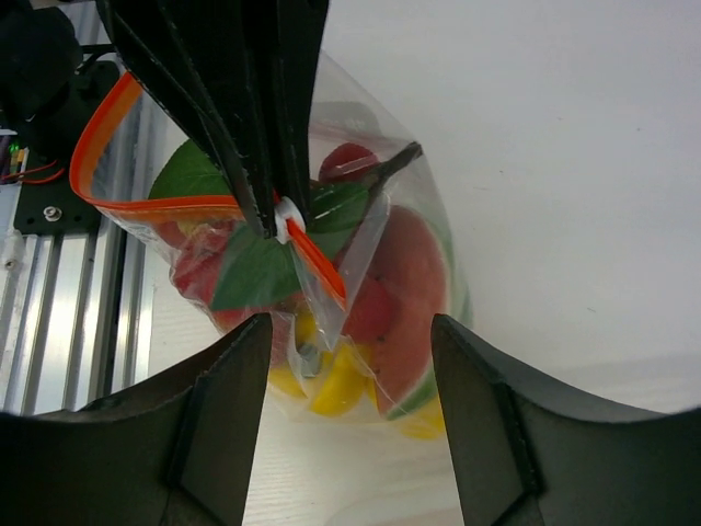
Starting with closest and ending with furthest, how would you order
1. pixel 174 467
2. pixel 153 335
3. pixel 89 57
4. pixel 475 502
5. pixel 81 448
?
pixel 81 448
pixel 174 467
pixel 475 502
pixel 153 335
pixel 89 57

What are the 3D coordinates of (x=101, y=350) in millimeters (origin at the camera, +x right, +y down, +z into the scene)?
(-209, 68, 350)

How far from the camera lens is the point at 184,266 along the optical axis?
0.700ft

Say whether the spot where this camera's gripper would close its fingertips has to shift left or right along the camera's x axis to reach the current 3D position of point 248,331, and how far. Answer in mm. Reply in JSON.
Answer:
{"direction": "left", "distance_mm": 29}

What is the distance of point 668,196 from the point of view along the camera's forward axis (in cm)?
44.7

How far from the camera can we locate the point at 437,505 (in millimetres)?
324

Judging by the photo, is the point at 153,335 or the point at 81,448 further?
the point at 153,335

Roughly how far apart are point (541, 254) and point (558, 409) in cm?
37.7

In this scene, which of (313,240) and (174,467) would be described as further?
(313,240)

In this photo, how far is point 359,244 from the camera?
0.188m

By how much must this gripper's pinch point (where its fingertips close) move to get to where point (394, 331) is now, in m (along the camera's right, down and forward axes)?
(0.023, 0.014, 0.077)

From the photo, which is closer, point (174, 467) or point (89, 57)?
point (174, 467)

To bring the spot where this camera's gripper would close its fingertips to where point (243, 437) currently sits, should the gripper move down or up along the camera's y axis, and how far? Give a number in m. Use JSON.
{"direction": "down", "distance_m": 0.025}

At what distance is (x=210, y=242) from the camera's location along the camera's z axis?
0.199 meters

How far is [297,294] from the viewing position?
18.4 centimetres

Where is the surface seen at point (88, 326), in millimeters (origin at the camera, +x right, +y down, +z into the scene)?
(-223, 49, 355)

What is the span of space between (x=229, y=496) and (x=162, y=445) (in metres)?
0.043

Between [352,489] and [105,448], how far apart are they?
12.37 inches

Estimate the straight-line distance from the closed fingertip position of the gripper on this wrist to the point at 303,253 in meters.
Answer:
0.031

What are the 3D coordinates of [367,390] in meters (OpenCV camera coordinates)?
(0.007, 0.071, 0.248)

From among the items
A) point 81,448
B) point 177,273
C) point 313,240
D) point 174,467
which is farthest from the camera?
point 177,273

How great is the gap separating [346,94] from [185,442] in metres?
0.449

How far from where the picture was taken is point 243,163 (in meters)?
0.131

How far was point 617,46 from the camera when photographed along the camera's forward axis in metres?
0.524

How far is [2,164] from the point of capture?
40.4 centimetres

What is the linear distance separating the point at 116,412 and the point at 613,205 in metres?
0.489

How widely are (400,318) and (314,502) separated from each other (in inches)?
7.33
